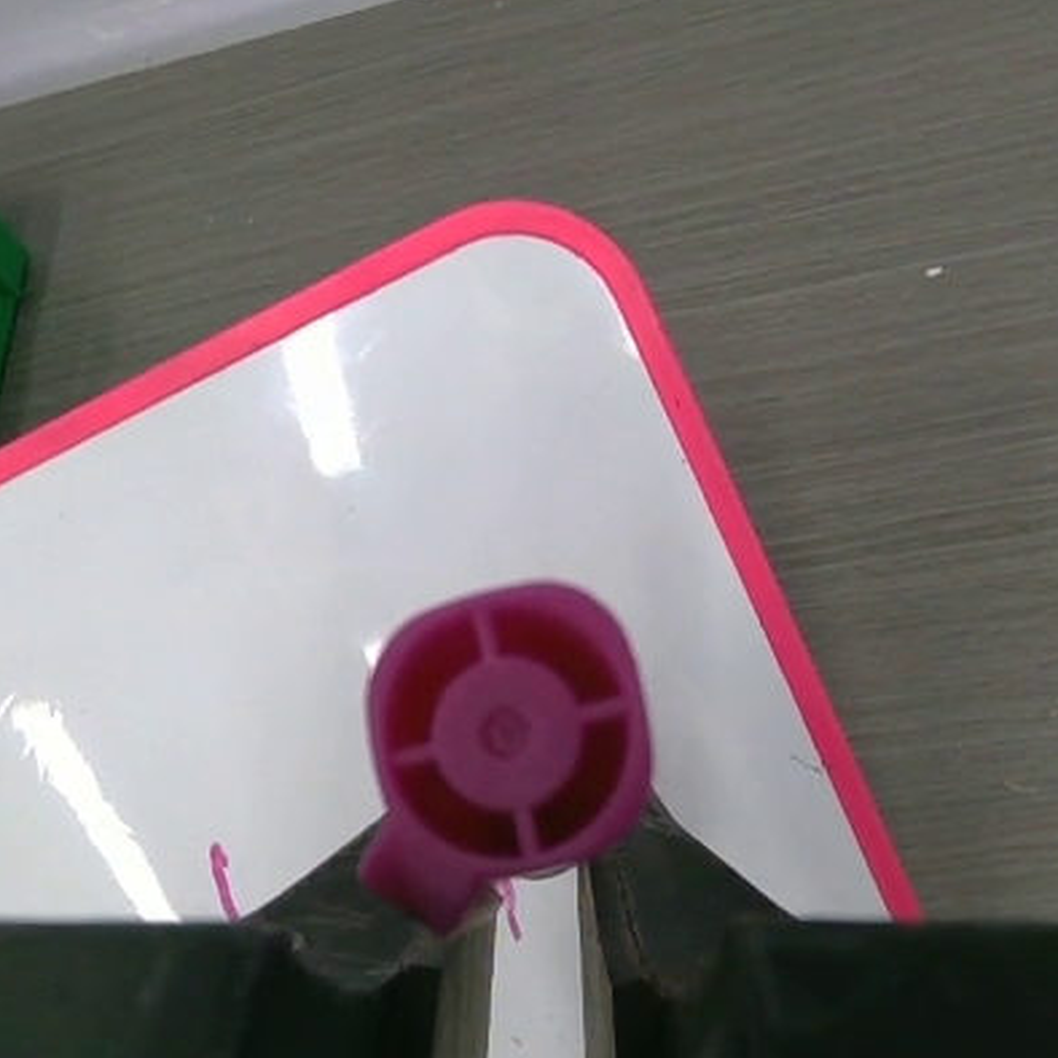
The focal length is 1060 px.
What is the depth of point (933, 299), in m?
0.357
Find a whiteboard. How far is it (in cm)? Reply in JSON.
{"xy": [79, 669], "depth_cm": 19.8}
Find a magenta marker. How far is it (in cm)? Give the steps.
Pixel: (508, 723)
Opposite edges: (504, 589), (504, 879)
Size in the image = 879 − 589 = 290 px
Actual size ≈ 2.0 cm
Depth = focal length × actual size / size in the image = 1060 × 2.0 / 290 = 7.3 cm
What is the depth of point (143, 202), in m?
0.474
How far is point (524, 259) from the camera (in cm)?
18.2
